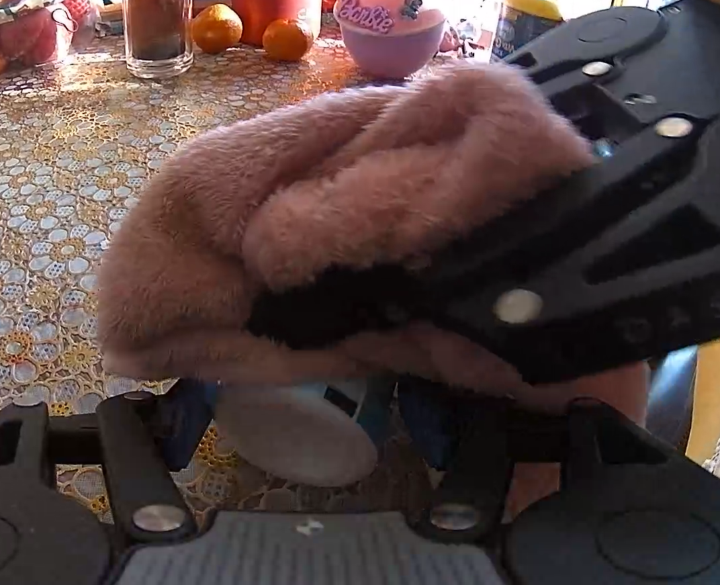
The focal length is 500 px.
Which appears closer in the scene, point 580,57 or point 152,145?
point 580,57

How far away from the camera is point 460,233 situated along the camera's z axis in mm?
92

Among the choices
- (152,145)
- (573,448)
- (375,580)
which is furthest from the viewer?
(152,145)

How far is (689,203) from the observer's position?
71 millimetres

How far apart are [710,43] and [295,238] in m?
0.120

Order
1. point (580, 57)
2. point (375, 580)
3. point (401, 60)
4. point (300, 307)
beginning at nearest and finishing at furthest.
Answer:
point (375, 580) < point (300, 307) < point (580, 57) < point (401, 60)

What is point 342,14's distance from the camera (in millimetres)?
392

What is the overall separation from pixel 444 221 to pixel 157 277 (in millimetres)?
58

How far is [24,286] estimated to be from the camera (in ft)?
0.666

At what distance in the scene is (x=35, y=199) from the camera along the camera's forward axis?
251 millimetres

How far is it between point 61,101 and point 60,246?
0.676 feet

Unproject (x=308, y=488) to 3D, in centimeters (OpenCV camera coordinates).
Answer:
(-1.6, 6.7, 16.3)

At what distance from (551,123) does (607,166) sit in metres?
0.013

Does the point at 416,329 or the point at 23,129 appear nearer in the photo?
the point at 416,329

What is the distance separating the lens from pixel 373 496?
0.165 m

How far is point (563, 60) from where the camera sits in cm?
12.6

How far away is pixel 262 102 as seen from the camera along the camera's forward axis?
0.374 metres

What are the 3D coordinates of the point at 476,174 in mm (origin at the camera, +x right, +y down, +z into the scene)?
(21, -21, 86)

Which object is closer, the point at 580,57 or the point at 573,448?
the point at 573,448

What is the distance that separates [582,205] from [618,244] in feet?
0.036

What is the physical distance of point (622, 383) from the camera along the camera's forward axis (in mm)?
100

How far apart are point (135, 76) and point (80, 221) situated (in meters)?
0.226

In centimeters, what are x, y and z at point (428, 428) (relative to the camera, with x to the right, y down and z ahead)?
(1.6, 3.0, 10.9)
